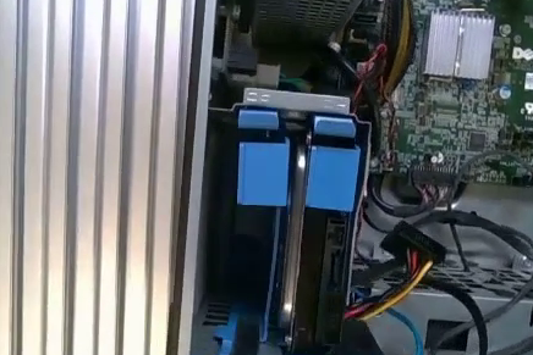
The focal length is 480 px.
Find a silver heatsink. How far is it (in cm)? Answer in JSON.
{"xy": [460, 37], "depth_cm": 32.9}
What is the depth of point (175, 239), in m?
0.37
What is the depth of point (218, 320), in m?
0.27
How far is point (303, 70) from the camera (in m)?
0.33
